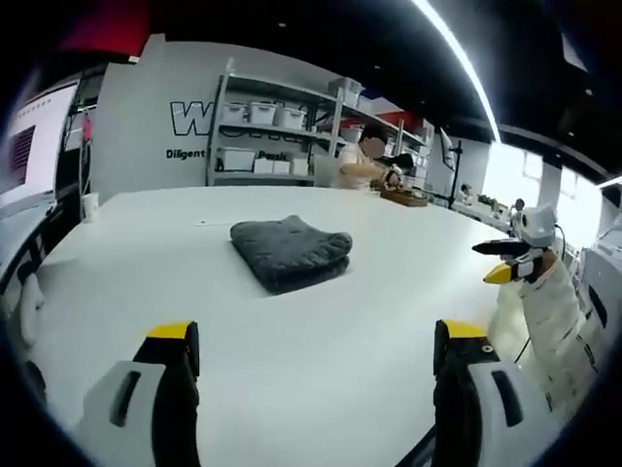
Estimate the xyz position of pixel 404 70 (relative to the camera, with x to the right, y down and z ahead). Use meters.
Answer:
(1.458, -2.641, 2.312)

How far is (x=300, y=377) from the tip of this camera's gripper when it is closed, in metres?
0.099

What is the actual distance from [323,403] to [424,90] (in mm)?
4463

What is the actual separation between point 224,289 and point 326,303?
5.85 inches

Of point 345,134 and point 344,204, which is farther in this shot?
point 345,134

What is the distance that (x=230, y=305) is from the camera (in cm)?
24.6

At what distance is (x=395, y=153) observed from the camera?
11.336ft

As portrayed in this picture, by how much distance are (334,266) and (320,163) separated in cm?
158.2

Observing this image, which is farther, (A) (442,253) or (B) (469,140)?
(B) (469,140)

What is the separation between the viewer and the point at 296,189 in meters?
1.191

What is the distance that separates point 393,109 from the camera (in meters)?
3.822

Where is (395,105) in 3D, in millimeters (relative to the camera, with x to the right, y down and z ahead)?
(1843, -2939, 3810)

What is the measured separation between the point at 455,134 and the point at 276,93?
5.008 m

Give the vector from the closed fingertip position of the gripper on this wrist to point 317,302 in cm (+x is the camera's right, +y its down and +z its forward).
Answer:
(0.6, 4.7, 15.8)

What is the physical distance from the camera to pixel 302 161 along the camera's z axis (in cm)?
272.7

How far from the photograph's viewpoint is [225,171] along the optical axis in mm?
2154

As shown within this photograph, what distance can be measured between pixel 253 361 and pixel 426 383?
0.616 feet

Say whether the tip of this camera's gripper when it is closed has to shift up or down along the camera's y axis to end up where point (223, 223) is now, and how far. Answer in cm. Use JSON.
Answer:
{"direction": "up", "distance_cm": 7.8}

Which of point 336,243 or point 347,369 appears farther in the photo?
point 336,243

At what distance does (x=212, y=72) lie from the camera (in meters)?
1.820

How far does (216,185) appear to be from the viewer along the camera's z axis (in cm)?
237.9

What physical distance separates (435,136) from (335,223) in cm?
589.4

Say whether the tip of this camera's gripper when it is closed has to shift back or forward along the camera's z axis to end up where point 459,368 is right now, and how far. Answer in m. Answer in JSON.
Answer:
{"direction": "back", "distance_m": 0.072}

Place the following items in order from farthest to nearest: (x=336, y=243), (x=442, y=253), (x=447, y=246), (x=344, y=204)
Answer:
(x=344, y=204) > (x=447, y=246) > (x=442, y=253) > (x=336, y=243)

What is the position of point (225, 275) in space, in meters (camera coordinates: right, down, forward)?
(-0.143, 0.068, 0.304)

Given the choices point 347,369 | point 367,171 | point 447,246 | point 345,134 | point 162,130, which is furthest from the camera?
point 345,134

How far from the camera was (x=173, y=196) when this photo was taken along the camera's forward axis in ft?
2.412
